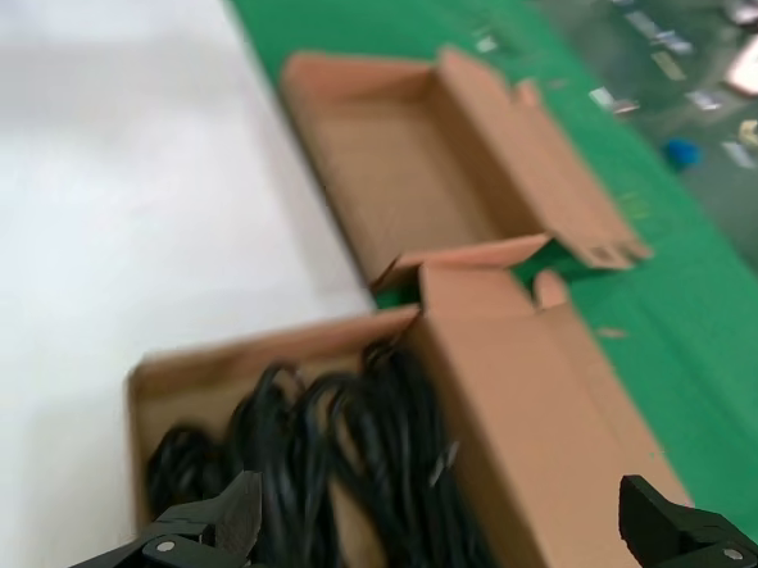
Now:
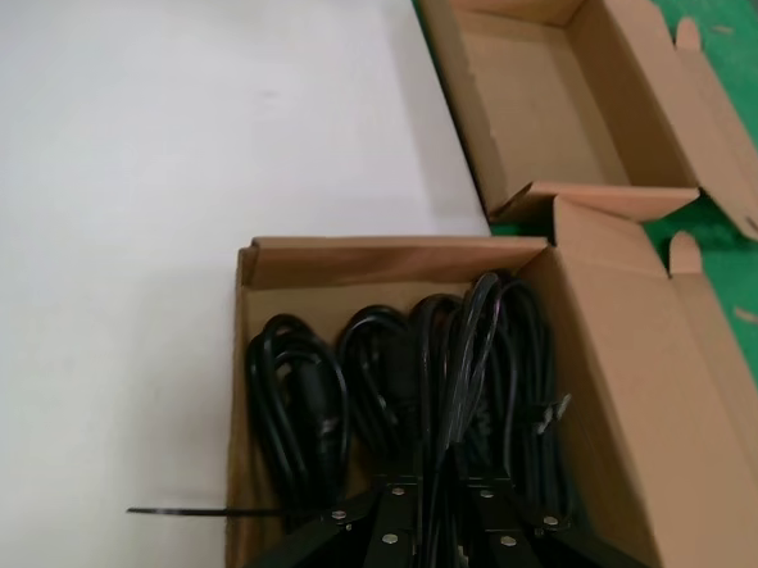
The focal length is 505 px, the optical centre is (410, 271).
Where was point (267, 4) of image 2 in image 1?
[132, 122]
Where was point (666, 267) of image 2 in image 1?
[533, 304]
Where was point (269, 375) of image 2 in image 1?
[172, 487]
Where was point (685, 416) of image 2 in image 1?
[566, 436]
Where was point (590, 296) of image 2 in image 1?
[463, 349]
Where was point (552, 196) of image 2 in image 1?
[417, 266]
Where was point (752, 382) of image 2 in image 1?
[623, 391]
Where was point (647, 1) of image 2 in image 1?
[487, 70]
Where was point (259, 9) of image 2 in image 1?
[125, 128]
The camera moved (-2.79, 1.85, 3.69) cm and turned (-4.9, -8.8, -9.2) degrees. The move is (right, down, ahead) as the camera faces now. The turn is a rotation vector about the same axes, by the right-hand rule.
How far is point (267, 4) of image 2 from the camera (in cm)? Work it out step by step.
Match in image 1: (132, 122)
Lens distortion: small
Corrected for the turn = (132, 122) rotated by (4.9, 8.8, 9.2) degrees = (248, 50)
Parallax in y = 50 - 4 = 46 px
Pixels from centre = 50 - 271 = -221 px
Depth = (focal length * move down - pixels from centre * move ahead) / parallax = (505 * 1.85 - (-221) * 3.69) / 46 = (934.25 - (-815.49)) / 46 = 1749.74 / 46 = 38.0 cm
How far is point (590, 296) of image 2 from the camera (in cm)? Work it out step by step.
Match in image 1: (463, 349)
Lens distortion: small
Corrected for the turn = (463, 349) rotated by (4.9, 8.8, 9.2) degrees = (532, 321)
Parallax in x = 532 - 590 = -58 px
Pixels from centre = 532 - 410 = 122 px
Depth = (focal length * move right - pixels from centre * move ahead) / parallax = (505 * (-2.79) - 122 * 3.69) / (-58) = (-1408.95 - 450.18) / (-58) = -1859.13 / (-58) = 32.1 cm
